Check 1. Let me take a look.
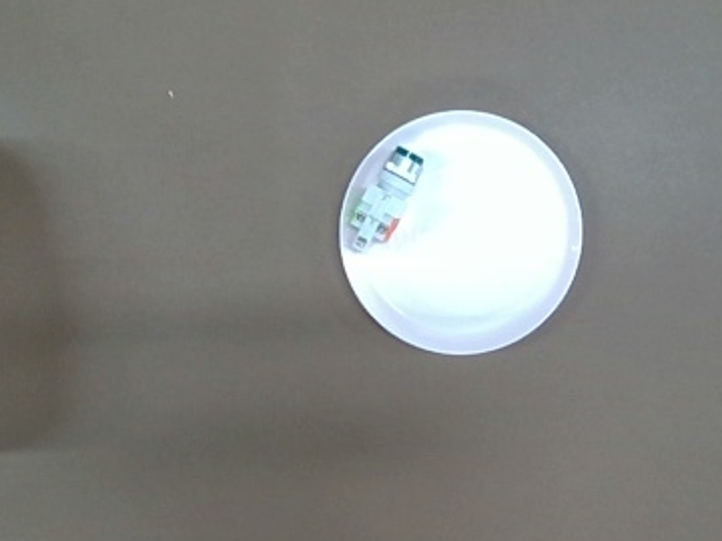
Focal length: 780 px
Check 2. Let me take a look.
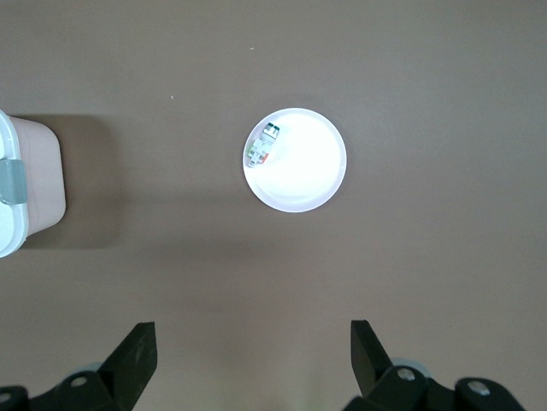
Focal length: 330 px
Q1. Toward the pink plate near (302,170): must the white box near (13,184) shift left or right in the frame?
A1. Right

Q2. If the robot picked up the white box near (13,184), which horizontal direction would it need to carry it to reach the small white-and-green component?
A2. Right

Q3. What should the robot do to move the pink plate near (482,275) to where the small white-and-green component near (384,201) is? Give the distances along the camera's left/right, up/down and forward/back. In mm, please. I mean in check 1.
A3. 76 millimetres left, 52 millimetres up and 36 millimetres back

